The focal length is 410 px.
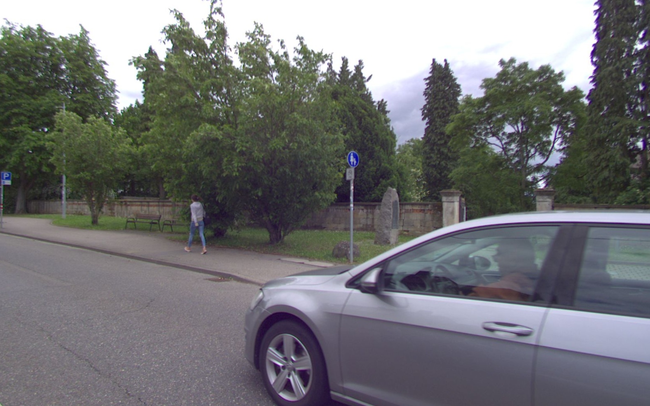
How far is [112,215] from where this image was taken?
99.3 feet

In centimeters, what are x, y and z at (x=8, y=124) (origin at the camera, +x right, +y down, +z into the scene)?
(-2874, -693, 3501)

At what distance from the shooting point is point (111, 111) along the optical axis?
39.0 m

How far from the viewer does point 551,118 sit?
35695mm

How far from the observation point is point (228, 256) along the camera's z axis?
12.6 m

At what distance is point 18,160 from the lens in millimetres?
32432

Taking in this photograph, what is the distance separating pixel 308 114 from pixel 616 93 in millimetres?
24645

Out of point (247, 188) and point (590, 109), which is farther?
point (590, 109)

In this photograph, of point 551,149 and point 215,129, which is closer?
point 215,129

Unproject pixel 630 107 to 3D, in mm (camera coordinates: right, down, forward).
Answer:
(20311, -6261, 28942)

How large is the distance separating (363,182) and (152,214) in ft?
53.4

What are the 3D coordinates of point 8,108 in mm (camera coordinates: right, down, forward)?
(-28972, -8451, 35276)

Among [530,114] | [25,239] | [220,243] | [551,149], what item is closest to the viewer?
[220,243]

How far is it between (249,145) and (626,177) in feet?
94.1

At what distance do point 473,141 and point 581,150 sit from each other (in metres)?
10.9

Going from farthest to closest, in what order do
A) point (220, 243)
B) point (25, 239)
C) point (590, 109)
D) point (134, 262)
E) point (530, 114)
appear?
point (530, 114), point (590, 109), point (25, 239), point (220, 243), point (134, 262)

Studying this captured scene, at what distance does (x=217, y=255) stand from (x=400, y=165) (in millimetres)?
11005

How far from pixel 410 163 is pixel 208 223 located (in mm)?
11057

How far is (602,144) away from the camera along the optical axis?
30.7 metres

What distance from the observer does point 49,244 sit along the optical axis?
16.1 meters

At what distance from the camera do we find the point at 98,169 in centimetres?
2109

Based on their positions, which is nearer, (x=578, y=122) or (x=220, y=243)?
(x=220, y=243)

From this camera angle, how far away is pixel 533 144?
133ft
